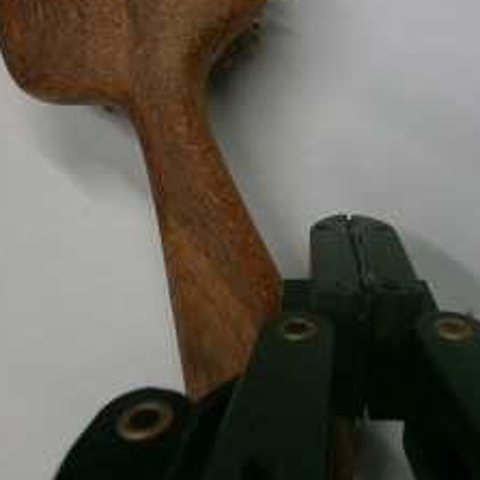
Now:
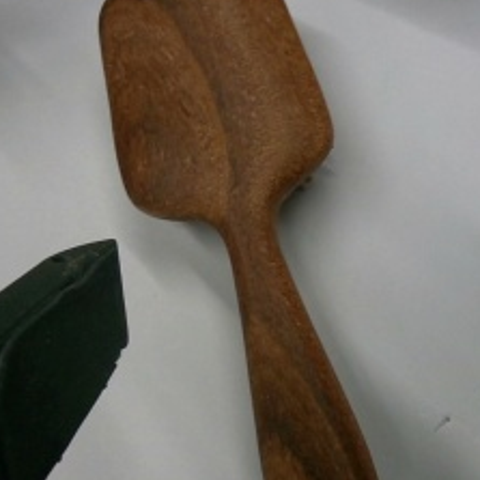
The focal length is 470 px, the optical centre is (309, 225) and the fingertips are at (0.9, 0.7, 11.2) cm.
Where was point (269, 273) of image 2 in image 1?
[189, 160]
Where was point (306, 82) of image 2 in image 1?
out of view
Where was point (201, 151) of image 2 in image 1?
[89, 0]
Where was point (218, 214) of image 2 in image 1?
[119, 86]
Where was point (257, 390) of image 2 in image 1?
[179, 316]
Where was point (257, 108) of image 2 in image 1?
out of view
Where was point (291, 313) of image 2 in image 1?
[220, 211]
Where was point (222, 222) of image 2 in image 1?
[126, 97]
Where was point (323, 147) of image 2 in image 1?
out of view
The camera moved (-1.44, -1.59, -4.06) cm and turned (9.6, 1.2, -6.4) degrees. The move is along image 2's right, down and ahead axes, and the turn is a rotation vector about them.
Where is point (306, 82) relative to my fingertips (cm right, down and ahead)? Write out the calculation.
Match in image 1: out of view, so can't triangulate
Depth ≈ 17.7 cm
Right of the camera = (x − centre x) × depth ÷ focal length = (306 − 309) × 17.7 ÷ 470 = -0.1 cm
Down from the camera = (y − centre y) × depth ÷ focal length = (82 − 225) × 17.7 ÷ 470 = -5.4 cm
From the fingertips = (right, down, depth) − fingertips = (-0.1, -5.4, 17.7) − (0.9, 0.7, 11.2) = (-1.0, -6.1, 6.5) cm
Is that point where the fingertips would close? no
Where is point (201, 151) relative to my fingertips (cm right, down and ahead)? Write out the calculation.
Match in image 1: (89, 0)
Lens distortion: small
Without the rotation = (89, 0) rotated by (-9.6, -1.2, 6.4) degrees = (113, 67)
Shift in x = 113 − 201 = -88 px
Pixels from centre = 113 − 309 = -196 px
Depth = (focal length × move right − pixels from centre × move ahead) ÷ shift = (470 × (-1.44) − (-196) × (-4.06)) ÷ (-88) = (-676.8 − 795.76) ÷ (-88) = -1472.56 ÷ (-88) = 16.7 cm
Right of the camera = (x − centre x) × depth ÷ focal length = (201 − 309) × 16.7 ÷ 470 = -3.8 cm
Down from the camera = (y − centre y) × depth ÷ focal length = (151 − 225) × 16.7 ÷ 470 = -2.6 cm
From the fingertips = (right, down, depth) − fingertips = (-3.8, -2.6, 16.7) − (0.9, 0.7, 11.2) = (-4.7, -3.3, 5.5) cm
Is that point where the fingertips would close? no
